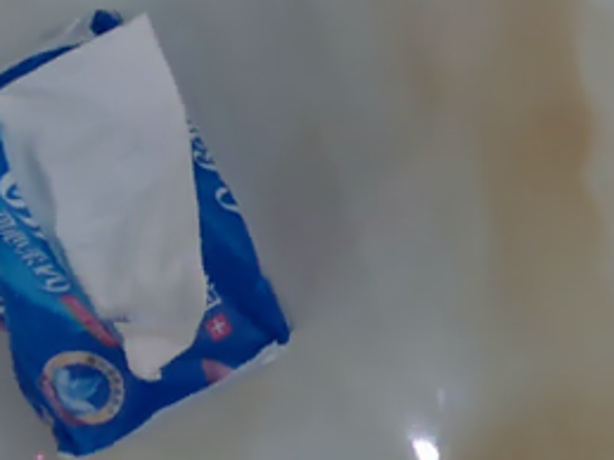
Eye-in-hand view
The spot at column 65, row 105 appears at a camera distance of 0.355 metres.
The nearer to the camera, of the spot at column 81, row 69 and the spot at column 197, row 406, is the spot at column 81, row 69.
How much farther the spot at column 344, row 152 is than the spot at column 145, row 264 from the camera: 0.061 metres.
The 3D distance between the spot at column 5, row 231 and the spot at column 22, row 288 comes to 0.021 metres.
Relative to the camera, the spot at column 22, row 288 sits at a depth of 0.361 metres.
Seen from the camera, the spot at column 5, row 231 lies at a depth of 0.353 metres.
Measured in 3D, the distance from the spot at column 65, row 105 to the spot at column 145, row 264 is 0.061 metres.
